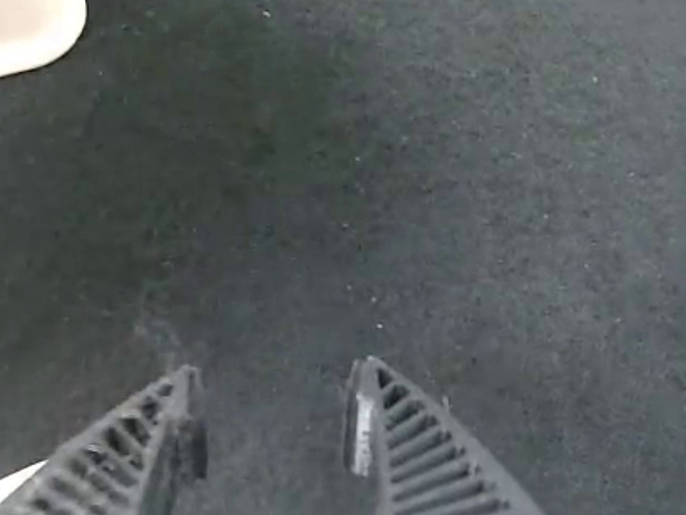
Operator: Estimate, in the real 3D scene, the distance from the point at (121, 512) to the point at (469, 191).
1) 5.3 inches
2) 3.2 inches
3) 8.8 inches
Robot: 1)
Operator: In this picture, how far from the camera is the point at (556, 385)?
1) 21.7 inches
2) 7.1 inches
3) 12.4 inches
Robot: 2)
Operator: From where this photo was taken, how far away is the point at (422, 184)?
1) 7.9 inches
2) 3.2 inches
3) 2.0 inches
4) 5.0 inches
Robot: 1)
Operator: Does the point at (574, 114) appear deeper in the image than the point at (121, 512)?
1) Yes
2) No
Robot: 1)
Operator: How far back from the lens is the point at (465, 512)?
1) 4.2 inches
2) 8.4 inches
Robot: 1)
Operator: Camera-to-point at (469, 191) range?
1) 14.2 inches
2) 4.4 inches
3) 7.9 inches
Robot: 3)
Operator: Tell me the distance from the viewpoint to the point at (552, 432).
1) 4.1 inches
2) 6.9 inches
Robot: 2)
